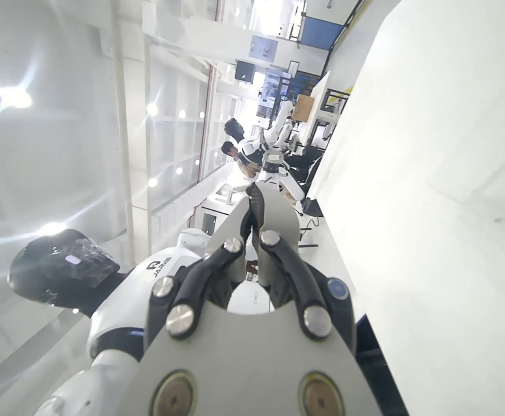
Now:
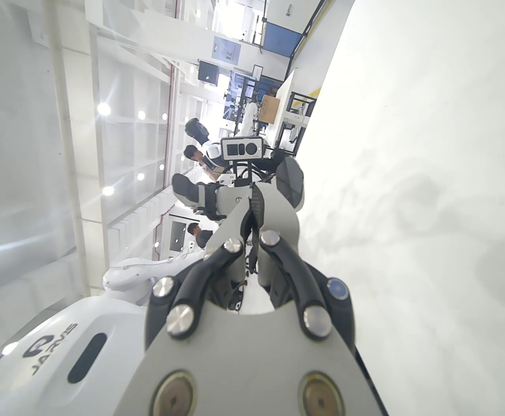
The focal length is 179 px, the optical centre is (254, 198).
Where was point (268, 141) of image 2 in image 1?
[300, 138]
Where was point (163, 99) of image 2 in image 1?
[201, 98]
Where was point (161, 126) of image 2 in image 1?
[199, 124]
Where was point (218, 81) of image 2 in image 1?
[253, 79]
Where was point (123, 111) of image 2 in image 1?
[167, 111]
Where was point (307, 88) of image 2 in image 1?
[344, 84]
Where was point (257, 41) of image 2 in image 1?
[295, 34]
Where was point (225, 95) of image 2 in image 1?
[259, 93]
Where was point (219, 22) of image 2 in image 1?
[257, 17]
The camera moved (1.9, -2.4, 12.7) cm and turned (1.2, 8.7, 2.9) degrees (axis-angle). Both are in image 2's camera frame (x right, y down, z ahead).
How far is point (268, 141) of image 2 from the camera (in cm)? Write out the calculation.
In image 1: (300, 138)
Lens distortion: small
With the camera's turn undone = (300, 138) rotated by (-1.2, -8.7, -2.9) degrees = (269, 142)
Disparity in x = 269 - 268 = 1 px, too small to triangulate
Depth by eye ≈ 183.6 cm
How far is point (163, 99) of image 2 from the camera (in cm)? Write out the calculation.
In image 1: (201, 98)
Lens distortion: small
With the camera's turn undone = (201, 98) rotated by (-1.2, -8.7, -2.9) degrees = (165, 101)
Disparity in x = 165 - 163 = 2 px, too small to triangulate
Depth by eye ≈ 469.3 cm
